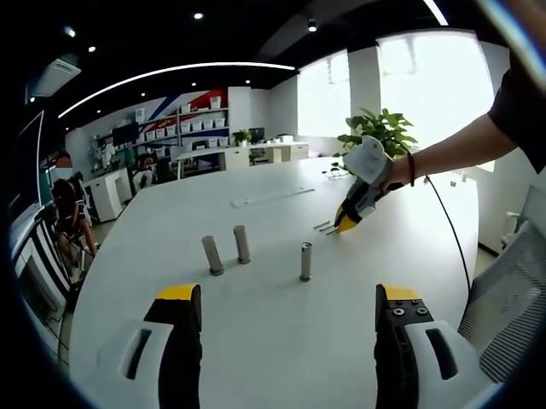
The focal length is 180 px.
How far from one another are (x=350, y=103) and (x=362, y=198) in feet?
10.281

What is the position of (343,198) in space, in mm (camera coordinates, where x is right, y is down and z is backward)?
(193, -28, -562)

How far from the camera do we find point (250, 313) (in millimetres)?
203

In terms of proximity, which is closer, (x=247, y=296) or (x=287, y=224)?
(x=247, y=296)

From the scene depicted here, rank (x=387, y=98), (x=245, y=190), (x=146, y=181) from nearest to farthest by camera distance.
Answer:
(x=245, y=190)
(x=387, y=98)
(x=146, y=181)

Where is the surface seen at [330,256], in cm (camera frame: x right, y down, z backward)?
(8.3, 8.7, -30.6)

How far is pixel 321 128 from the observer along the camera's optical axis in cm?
364.7

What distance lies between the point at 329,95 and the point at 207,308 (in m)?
3.988

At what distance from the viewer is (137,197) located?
0.672 metres

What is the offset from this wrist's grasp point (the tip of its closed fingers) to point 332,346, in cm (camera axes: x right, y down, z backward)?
(5.1, 9.7, -3.7)

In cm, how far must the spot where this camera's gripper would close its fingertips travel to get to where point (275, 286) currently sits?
14.5

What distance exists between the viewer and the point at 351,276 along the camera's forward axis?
0.841 ft

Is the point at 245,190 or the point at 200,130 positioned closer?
the point at 245,190

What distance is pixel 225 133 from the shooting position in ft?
15.372

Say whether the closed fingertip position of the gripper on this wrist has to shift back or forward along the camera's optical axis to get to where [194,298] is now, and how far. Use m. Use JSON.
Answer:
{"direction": "back", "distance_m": 0.030}

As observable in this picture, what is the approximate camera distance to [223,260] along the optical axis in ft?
0.993

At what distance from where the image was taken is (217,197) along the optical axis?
0.614 meters

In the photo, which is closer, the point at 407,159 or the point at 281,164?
the point at 407,159

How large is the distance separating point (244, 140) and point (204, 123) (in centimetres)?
209.0

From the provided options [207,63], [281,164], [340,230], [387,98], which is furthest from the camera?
[207,63]

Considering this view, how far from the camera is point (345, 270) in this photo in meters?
0.271

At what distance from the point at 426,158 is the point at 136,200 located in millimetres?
1012

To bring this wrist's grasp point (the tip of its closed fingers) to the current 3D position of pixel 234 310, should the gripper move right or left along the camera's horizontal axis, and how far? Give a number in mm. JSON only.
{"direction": "left", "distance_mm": 69}

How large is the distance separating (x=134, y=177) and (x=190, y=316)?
4.210 metres

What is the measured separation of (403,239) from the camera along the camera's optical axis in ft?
1.088

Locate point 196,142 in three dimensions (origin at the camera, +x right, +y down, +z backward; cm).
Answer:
(-234.0, -175.4, -425.9)

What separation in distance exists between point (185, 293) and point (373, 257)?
0.305 metres
